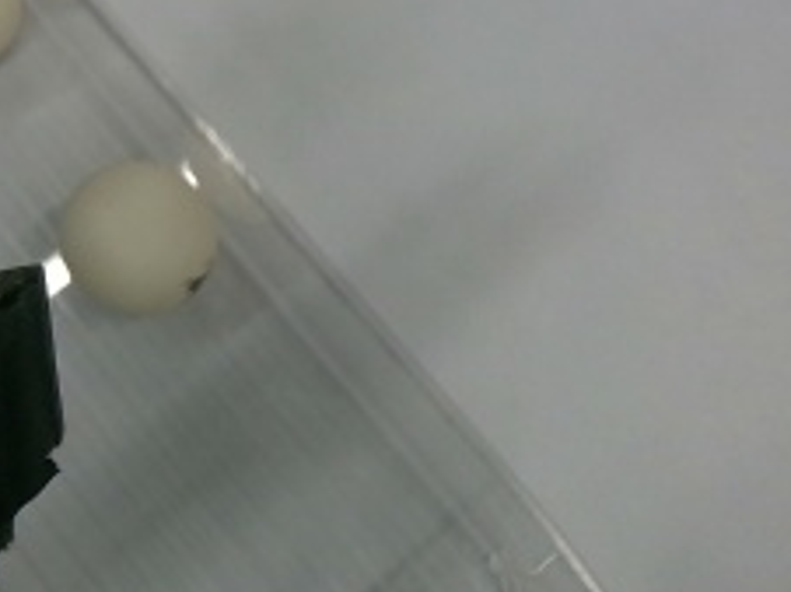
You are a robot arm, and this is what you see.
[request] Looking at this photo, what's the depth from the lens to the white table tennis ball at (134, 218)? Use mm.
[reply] 206 millimetres.
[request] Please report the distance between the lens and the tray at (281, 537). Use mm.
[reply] It's 211 millimetres away.
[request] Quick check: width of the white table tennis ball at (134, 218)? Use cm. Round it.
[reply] Something like 4 centimetres.
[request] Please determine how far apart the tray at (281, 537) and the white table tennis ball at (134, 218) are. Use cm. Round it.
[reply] ~10 centimetres
